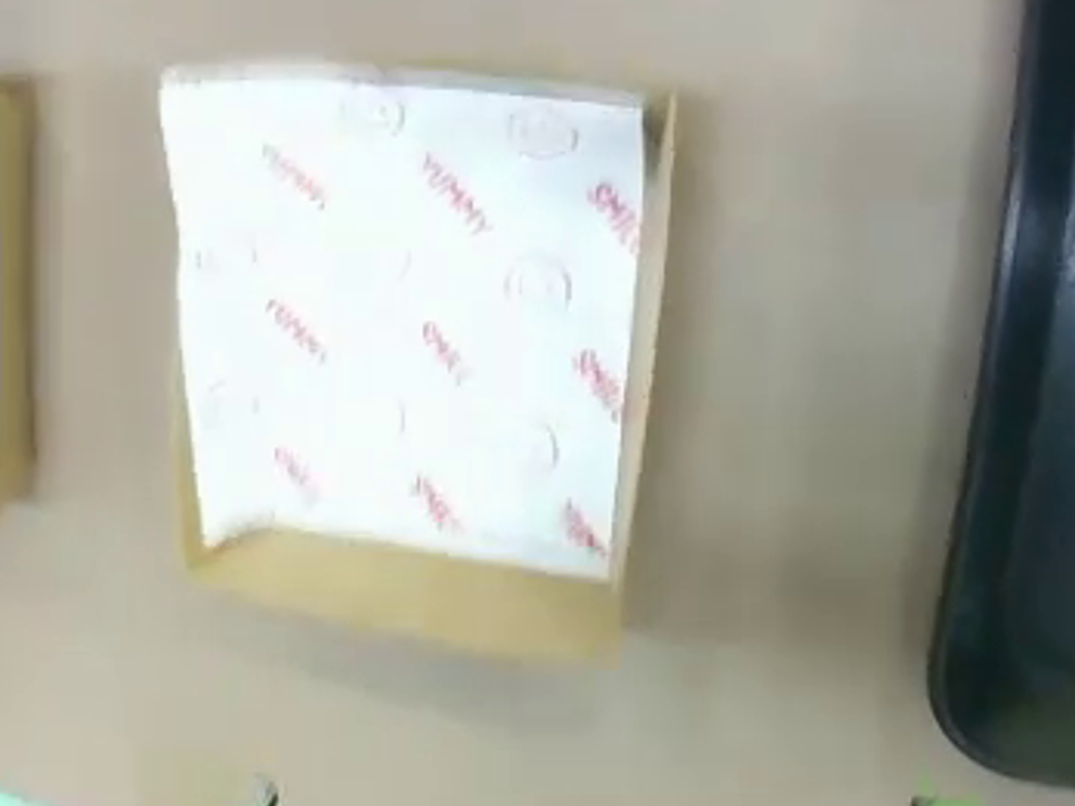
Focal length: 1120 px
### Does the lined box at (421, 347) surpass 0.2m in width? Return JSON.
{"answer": false}

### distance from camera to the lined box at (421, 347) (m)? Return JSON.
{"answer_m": 0.301}

